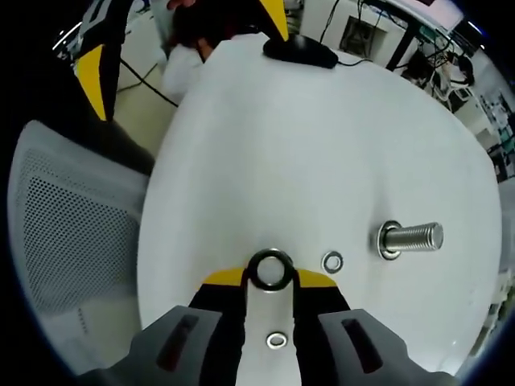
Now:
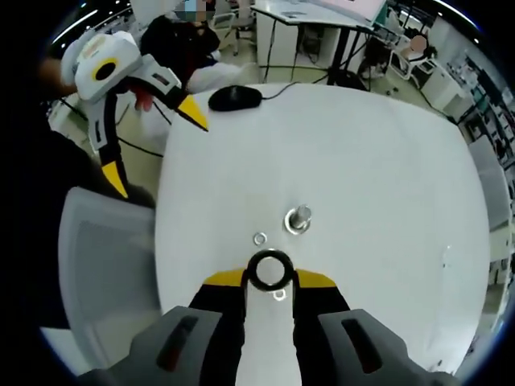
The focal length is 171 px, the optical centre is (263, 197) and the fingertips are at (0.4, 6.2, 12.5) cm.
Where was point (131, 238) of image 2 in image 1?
[106, 214]
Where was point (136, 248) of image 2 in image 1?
[114, 231]
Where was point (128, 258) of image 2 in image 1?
[99, 243]
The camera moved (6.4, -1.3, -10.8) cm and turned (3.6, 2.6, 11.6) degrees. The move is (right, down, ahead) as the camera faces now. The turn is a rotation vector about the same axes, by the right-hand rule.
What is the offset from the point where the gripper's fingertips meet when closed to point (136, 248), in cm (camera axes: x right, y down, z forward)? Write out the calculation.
Match in image 1: (114, 231)
Lens distortion: too large to triangulate
Depth ≈ 22.4 cm
Right of the camera ≈ -21.8 cm
Down from the camera ≈ 8.9 cm
Offset = (right, down, depth) - fingertips = (-21.8, 8.9, 22.4) - (0.4, 6.2, 12.5) = (-22.2, 2.7, 9.9) cm
If I closed now, would that point be between the fingertips? no
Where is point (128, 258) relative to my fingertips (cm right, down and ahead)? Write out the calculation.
Match in image 1: (99, 243)
Lens distortion: too large to triangulate
Depth ≈ 21.0 cm
Right of the camera ≈ -23.0 cm
Down from the camera ≈ 10.5 cm
Offset = (right, down, depth) - fingertips = (-23.0, 10.5, 21.0) - (0.4, 6.2, 12.5) = (-23.4, 4.3, 8.5) cm
If I closed now, would that point be between the fingertips? no
